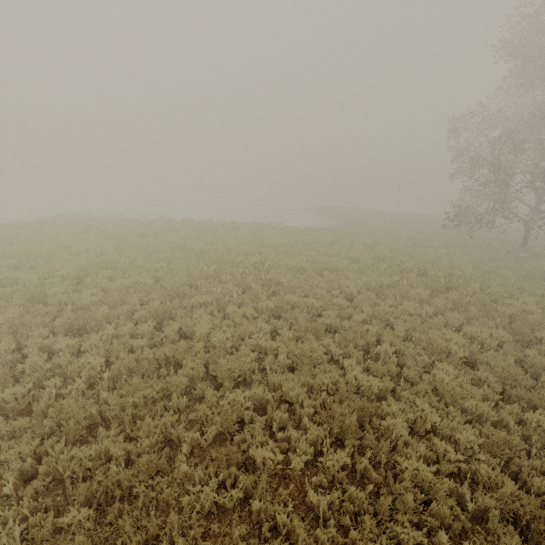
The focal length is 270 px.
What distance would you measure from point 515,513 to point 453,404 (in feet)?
7.73

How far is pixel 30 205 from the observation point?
87.1ft

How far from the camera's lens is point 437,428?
5734 mm

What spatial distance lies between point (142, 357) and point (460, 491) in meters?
6.95

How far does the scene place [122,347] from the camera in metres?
6.78

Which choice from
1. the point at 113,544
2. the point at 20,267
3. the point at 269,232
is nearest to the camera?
the point at 113,544

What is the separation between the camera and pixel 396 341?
799cm

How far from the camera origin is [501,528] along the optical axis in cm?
384

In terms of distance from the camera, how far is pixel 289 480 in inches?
182

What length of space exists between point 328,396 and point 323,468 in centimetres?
148

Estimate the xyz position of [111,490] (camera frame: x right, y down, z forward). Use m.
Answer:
(-2.37, 3.21, 4.00)

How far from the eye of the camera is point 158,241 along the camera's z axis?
54.9ft

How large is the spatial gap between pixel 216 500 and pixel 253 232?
18632 mm

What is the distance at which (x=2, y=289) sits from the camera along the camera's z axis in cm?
941

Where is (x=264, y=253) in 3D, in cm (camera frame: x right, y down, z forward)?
(-44, -105, 1493)

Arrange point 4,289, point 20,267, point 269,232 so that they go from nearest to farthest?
point 4,289 → point 20,267 → point 269,232

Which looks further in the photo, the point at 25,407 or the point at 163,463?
the point at 25,407

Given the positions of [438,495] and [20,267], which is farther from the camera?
[20,267]

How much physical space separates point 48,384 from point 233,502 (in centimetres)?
459

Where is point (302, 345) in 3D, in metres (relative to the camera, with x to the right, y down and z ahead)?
(0.78, 1.88, 7.03)

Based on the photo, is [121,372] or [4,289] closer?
[121,372]

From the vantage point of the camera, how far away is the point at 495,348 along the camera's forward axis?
8.58m
